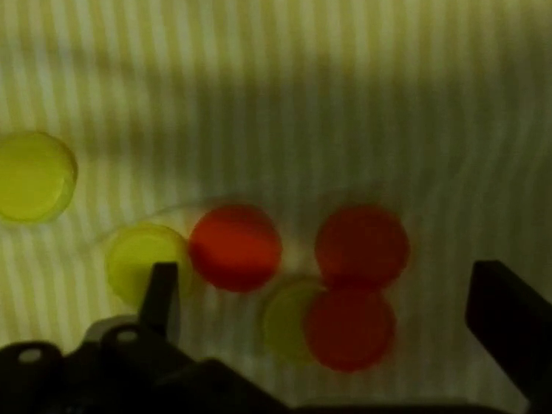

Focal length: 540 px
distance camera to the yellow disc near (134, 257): 19.0 centimeters
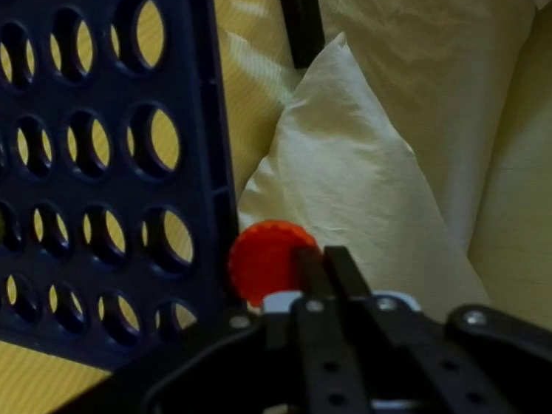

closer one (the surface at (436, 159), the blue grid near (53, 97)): the blue grid near (53, 97)
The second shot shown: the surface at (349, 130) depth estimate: 54.3 centimeters
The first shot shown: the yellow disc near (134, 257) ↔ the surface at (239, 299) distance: 4.1 centimeters
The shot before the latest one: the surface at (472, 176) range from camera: 18.7 centimeters
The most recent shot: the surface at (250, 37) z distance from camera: 57.6 centimeters
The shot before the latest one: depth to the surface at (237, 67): 18.0 centimeters
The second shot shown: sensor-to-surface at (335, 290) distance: 14.2 centimeters
